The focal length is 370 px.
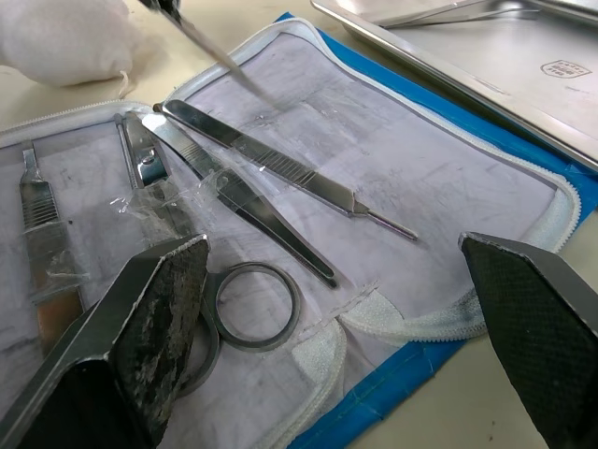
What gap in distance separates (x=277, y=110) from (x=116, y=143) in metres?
0.067

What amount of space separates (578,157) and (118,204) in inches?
5.88

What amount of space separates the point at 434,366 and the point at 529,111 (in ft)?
0.324

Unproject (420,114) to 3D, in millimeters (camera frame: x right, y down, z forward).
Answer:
(46, -41, 139)

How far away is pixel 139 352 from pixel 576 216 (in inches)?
4.46

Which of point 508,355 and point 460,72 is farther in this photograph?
point 460,72

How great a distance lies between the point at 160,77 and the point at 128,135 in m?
0.062

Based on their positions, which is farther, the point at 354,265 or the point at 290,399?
the point at 354,265

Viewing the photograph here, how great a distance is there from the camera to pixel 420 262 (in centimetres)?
10.1

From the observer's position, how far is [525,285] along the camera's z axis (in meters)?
0.070

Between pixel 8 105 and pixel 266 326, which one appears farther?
pixel 8 105

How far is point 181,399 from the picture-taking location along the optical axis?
82 mm

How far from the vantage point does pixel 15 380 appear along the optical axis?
0.085 m

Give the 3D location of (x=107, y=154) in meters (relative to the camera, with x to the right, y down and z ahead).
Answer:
(-0.074, -0.026, 0.142)

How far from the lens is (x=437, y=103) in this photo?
0.476ft

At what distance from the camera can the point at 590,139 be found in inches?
4.49

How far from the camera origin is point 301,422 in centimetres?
7.8

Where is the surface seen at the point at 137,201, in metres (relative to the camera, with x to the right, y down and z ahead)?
(-0.054, -0.007, 0.121)

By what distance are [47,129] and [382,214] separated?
5.47 inches

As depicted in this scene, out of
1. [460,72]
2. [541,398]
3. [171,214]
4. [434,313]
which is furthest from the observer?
[460,72]

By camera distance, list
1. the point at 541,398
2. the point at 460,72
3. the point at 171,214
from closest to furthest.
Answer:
the point at 541,398 → the point at 171,214 → the point at 460,72

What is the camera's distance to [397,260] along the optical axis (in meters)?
0.103

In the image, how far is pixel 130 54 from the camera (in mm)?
210
